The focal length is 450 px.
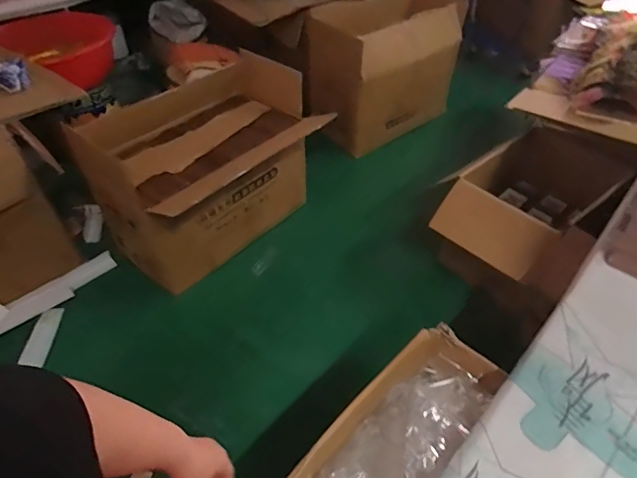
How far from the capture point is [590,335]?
2.719 feet

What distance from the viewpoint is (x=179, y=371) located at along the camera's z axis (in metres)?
1.631

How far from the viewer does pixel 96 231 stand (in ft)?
6.706

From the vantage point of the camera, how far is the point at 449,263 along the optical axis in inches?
68.44

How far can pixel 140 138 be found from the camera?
1.758m

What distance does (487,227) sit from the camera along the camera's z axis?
1.429 m

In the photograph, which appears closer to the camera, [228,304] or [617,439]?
[617,439]

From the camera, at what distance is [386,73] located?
2165mm

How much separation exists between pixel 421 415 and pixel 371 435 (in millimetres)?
128

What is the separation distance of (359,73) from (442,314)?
1.177 m

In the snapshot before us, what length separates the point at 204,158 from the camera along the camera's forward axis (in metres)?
1.698

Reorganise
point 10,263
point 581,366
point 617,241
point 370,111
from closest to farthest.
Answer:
point 581,366 → point 617,241 → point 10,263 → point 370,111

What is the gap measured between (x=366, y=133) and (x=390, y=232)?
0.746 m

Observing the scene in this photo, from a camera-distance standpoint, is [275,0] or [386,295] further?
[275,0]

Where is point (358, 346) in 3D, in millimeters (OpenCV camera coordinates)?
(148, 395, 1667)

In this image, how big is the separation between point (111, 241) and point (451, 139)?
1611 mm

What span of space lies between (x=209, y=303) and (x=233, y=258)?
21.9cm

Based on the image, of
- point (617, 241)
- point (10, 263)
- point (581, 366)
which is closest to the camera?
point (581, 366)

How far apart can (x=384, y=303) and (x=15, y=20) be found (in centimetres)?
220.1

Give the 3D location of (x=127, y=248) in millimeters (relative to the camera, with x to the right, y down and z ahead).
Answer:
(-737, 36, 1780)

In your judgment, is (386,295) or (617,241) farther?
(386,295)

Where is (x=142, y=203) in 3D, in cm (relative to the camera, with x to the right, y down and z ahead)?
(-63.1, -12.6, 165.0)

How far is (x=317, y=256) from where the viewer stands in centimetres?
183.6
